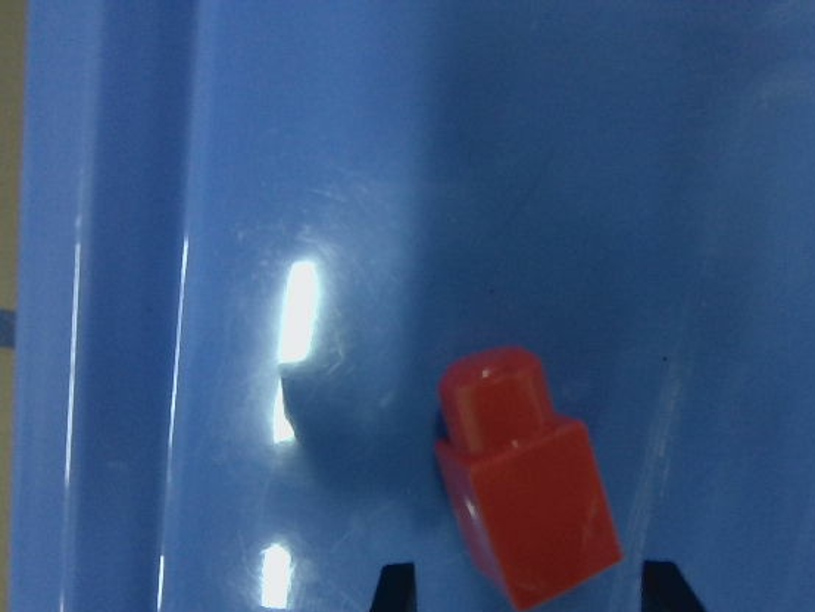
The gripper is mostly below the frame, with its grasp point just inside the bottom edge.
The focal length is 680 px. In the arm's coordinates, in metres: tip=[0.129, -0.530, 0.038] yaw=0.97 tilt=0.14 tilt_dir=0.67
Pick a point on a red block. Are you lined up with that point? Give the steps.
Red block: at (515, 459)
Going straight down, the gripper lands at: (520, 583)
Offset right in the picture ≈ -0.001 m
Offset up in the picture ≈ 0.032 m
Picture right, in the arm's axes = (cos(yaw), sin(yaw)) = (cos(0.97), sin(0.97)) = (0.565, 0.825)
Picture up, in the arm's axes = (-sin(yaw), cos(yaw)) = (-0.825, 0.565)
Move = offset right · picture right + offset up · picture up = -0.001 · (0.565, 0.825) + 0.032 · (-0.825, 0.565) = (-0.027, 0.017) m
New position = tip + move = (0.129, -0.530) + (-0.027, 0.017) = (0.102, -0.513) m
Distance to move = √((-0.027)² + 0.017²) = 0.032 m
Lined up (within 0.02 m)? 0.032 ≥ 0.02, so no
